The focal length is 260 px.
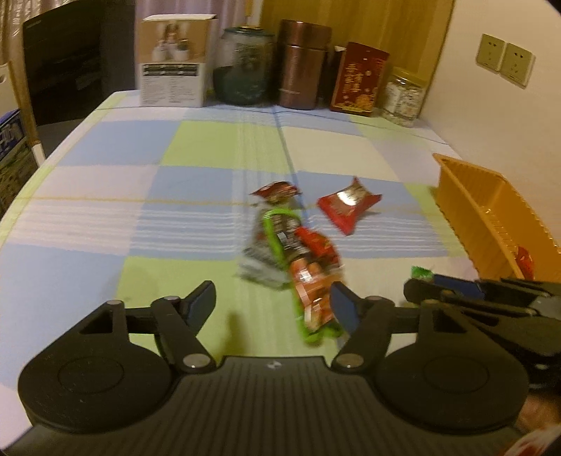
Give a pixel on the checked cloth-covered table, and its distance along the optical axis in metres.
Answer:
(106,210), 0.244 metres

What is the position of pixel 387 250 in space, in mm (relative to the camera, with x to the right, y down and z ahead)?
(123, 31, 262)

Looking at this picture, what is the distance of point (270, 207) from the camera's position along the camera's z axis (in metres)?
0.258

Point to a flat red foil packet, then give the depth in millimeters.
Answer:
[347,205], 272 millimeters

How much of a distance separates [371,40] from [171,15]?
1.531 feet

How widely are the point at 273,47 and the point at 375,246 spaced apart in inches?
17.07

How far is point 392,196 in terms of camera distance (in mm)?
339

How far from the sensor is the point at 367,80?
19.57 inches

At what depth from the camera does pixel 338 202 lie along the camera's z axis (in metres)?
0.277

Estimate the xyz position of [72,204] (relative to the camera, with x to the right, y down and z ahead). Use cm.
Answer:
(-23.3, -2.1, 24.0)

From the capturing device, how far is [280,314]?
19.8 cm

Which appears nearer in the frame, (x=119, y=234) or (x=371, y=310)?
(x=371, y=310)

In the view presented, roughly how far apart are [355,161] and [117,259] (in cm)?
35.3

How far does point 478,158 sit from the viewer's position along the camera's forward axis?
0.465m

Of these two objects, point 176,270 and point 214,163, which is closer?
point 176,270

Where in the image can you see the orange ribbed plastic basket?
(491, 216)

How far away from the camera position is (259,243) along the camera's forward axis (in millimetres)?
220

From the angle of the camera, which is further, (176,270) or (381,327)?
(176,270)

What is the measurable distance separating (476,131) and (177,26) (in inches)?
26.77

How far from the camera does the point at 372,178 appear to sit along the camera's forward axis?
366 millimetres
